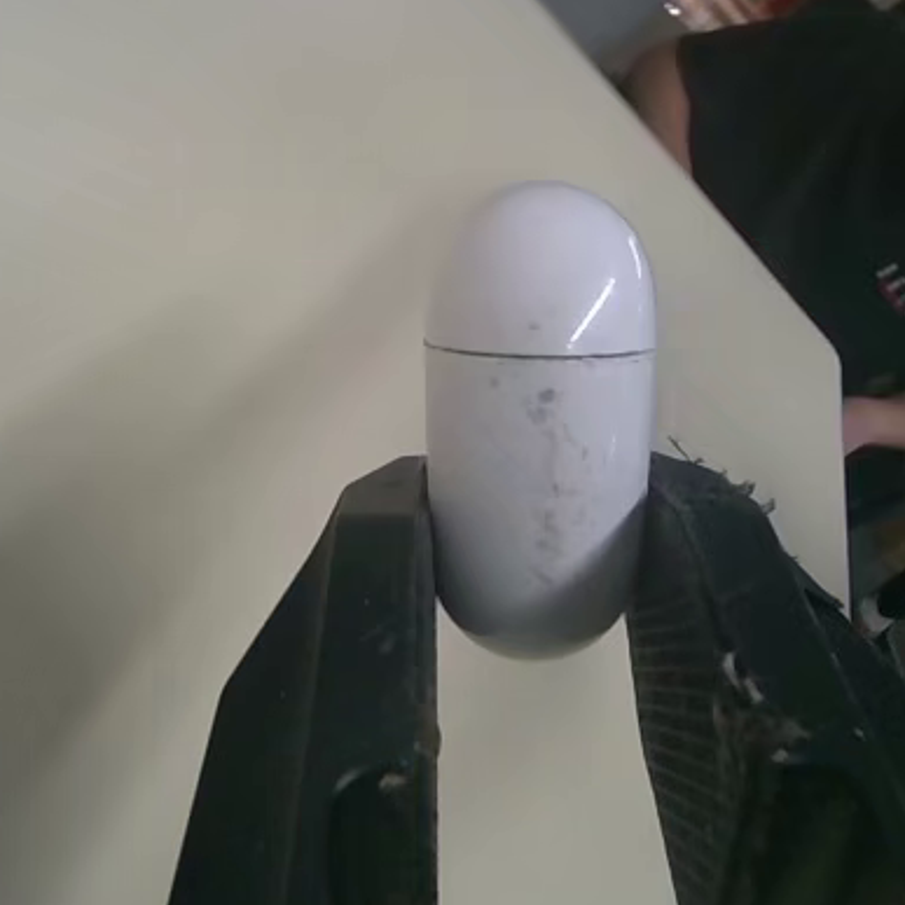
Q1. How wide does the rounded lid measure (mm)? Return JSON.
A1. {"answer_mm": 18}

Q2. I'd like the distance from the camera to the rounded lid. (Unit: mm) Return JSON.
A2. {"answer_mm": 75}

